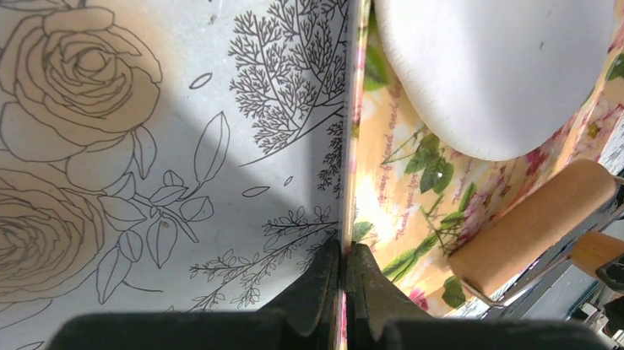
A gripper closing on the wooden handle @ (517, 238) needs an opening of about 3 centimeters.
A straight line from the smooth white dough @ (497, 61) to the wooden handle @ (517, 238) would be 12 centimeters long.
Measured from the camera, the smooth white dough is 12 centimeters away.
